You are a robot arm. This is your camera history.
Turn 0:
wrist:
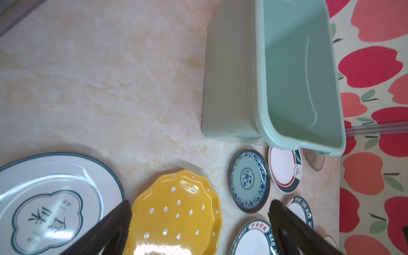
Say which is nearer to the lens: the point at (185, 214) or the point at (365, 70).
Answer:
the point at (185, 214)
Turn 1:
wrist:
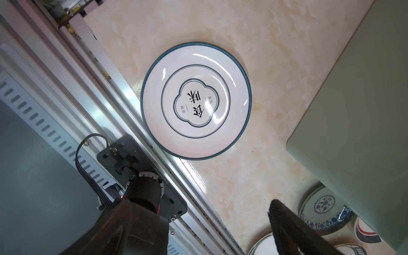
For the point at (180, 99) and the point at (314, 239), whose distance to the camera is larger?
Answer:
the point at (180, 99)
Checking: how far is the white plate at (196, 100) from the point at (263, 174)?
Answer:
about 8.3 inches
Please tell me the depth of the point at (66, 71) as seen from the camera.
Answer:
about 8.5 inches
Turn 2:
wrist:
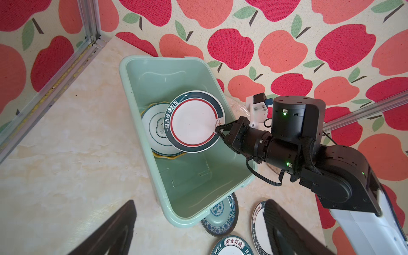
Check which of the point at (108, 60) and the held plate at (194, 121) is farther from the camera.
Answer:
the point at (108, 60)
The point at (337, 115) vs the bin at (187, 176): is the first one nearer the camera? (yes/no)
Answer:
no
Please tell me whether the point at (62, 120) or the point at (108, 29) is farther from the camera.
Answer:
the point at (108, 29)
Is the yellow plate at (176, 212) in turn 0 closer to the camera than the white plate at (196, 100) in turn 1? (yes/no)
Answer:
no
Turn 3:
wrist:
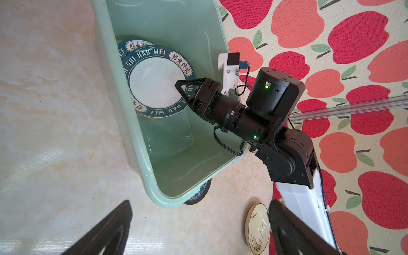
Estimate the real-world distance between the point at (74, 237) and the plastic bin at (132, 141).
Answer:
about 10.1 inches
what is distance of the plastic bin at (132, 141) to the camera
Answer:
about 6.9 inches
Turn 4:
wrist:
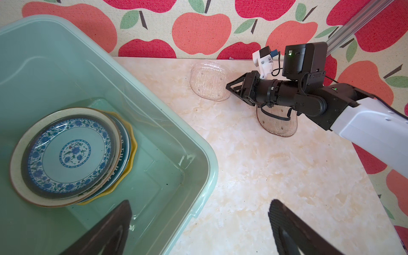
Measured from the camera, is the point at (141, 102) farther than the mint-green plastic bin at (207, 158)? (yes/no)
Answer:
yes
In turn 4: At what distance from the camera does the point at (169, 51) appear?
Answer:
about 19.0 inches
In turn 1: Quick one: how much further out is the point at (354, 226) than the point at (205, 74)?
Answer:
about 5.5 inches
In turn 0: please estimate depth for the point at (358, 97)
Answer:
about 23.8 inches
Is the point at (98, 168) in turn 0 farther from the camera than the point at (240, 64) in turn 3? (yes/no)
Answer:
no
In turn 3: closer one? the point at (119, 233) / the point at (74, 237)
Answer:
the point at (119, 233)
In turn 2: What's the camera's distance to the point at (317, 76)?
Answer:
about 23.9 inches
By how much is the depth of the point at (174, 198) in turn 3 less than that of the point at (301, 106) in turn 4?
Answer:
3.0 inches
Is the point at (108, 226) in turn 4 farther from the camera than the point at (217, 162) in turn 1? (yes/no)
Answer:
no
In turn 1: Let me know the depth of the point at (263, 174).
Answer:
about 12.2 inches
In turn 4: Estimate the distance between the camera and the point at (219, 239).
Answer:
about 12.8 inches
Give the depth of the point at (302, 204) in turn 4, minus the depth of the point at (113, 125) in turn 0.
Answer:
5.1 inches
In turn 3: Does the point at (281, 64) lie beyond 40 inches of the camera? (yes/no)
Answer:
no
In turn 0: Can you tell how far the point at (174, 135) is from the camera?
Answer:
about 12.3 inches
